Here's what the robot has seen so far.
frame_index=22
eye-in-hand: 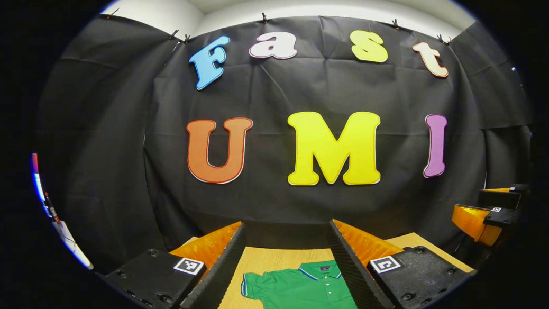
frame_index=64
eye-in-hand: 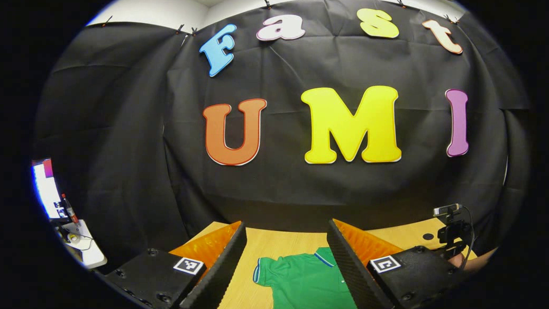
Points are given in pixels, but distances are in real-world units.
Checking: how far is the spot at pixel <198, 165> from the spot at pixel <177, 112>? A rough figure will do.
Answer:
32 cm
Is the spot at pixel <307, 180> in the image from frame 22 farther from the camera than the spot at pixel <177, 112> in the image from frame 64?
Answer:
no
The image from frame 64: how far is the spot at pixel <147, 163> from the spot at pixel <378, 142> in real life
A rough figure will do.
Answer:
99 cm
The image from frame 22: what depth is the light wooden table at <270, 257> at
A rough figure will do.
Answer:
55 cm
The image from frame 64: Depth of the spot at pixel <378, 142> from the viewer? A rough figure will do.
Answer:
50 cm
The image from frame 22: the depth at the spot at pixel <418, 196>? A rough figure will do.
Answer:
48 cm
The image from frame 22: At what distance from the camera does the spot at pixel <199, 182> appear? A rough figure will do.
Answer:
67 cm
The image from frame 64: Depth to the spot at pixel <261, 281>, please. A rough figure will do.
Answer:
36 cm
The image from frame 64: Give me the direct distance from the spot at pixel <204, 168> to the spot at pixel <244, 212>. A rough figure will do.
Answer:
29 cm
